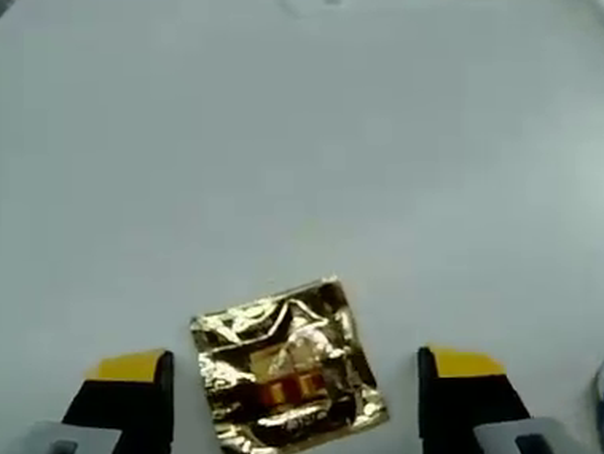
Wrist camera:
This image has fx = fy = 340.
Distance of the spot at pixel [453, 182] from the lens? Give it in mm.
roughly 167 mm
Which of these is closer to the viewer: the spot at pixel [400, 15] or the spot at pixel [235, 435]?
the spot at pixel [235, 435]
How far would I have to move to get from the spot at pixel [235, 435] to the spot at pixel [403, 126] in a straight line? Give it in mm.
roughly 177 mm
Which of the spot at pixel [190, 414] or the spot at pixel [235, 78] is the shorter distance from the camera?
the spot at pixel [190, 414]
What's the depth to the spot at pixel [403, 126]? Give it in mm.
roughly 184 mm
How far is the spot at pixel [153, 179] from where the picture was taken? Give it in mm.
roughly 163 mm
